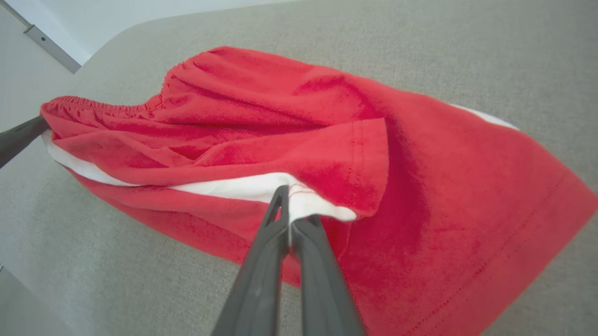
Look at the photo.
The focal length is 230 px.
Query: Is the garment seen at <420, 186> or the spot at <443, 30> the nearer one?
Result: garment seen at <420, 186>
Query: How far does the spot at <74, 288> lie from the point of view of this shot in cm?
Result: 19.0
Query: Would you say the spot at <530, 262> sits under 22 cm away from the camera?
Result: yes
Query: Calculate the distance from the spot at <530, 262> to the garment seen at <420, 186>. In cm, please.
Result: 6.5
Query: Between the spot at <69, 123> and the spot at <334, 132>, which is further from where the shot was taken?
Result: spot at <69, 123>
